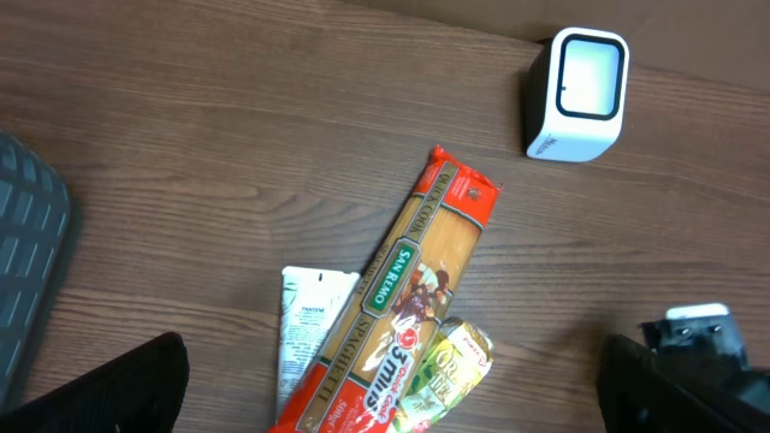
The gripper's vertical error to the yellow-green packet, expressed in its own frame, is 7.6 inches down.
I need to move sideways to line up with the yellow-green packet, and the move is 2.3 inches right.
